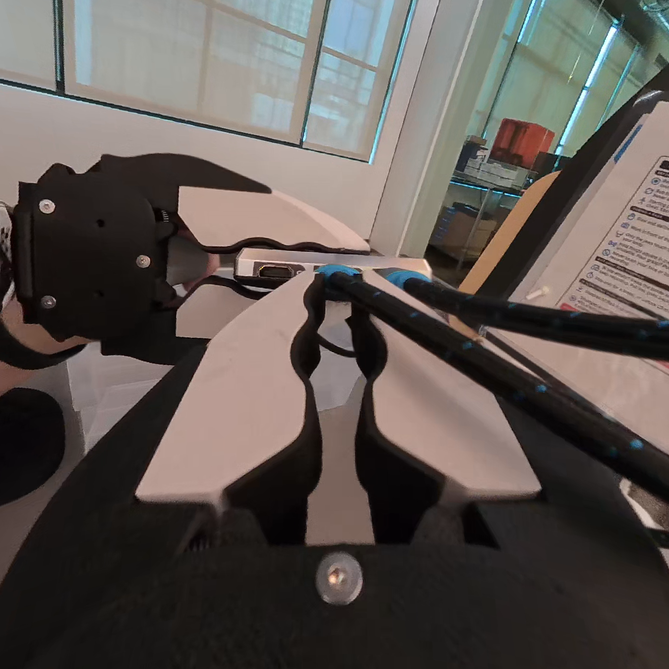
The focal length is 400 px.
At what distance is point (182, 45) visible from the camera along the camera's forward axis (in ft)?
7.59

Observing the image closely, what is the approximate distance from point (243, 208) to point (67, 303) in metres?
0.09

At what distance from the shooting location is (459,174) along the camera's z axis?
3.54 metres

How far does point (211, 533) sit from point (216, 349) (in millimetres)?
42

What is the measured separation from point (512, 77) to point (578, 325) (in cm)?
487.5

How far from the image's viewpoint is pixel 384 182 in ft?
11.74

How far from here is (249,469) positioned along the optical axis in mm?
70

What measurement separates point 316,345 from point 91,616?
6.7 cm

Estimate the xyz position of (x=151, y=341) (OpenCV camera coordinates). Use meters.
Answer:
(-0.085, 0.002, 0.188)

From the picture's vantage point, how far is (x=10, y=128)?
6.776 ft

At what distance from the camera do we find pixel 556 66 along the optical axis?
158.93 inches

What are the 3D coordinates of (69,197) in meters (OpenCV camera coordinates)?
(-0.110, -0.058, 0.164)

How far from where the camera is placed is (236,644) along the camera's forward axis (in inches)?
1.90

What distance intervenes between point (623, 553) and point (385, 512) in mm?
349

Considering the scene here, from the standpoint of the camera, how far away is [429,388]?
0.275 ft

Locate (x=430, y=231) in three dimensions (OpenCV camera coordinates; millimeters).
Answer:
(912, -995, 3704)

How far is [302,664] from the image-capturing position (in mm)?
47
